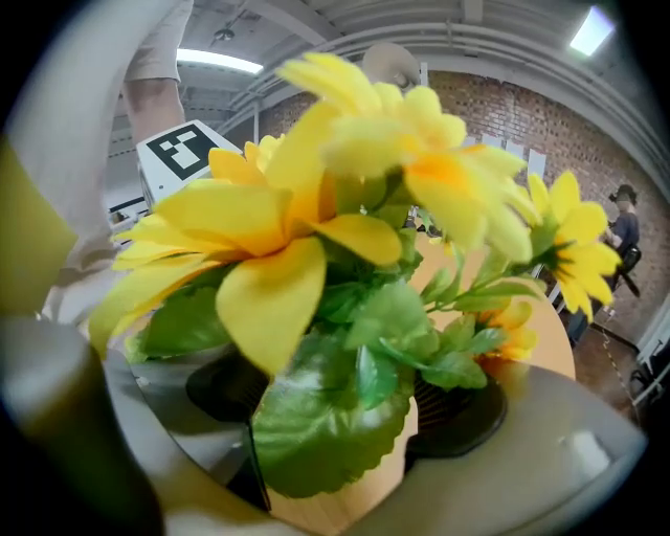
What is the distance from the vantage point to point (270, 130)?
2.37 meters
